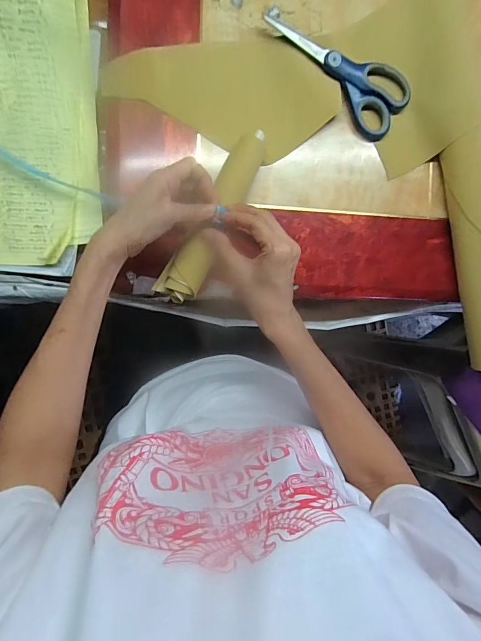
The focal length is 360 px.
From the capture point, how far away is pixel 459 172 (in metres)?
0.45

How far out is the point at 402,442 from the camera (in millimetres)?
1277

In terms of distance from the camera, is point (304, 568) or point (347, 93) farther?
point (347, 93)

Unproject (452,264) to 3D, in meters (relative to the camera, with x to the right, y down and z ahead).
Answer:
(0.270, -0.071, 0.460)

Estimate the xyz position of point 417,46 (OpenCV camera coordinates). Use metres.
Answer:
(0.213, -0.330, 0.432)

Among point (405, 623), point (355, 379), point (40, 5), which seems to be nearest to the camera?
point (405, 623)

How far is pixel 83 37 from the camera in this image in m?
0.43

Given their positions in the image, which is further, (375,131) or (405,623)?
(375,131)

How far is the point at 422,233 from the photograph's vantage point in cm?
45.4

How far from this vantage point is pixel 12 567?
0.21m

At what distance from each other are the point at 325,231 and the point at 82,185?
0.29 meters

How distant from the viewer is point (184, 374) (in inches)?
18.54

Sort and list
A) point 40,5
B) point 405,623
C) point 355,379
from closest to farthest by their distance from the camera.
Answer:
point 405,623 → point 40,5 → point 355,379

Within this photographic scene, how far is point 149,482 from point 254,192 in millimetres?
325

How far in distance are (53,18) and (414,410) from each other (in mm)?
1316

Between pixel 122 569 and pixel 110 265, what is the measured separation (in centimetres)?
23.8

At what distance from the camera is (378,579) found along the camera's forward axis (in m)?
0.21

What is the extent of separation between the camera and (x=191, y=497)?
27.2cm

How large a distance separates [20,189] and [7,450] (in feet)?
0.95

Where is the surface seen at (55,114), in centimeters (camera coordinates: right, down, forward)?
(-21.7, -24.2, 42.6)

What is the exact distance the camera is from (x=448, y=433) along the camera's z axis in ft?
2.72

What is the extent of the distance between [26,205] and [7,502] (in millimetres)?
313

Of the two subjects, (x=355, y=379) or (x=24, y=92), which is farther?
(x=355, y=379)
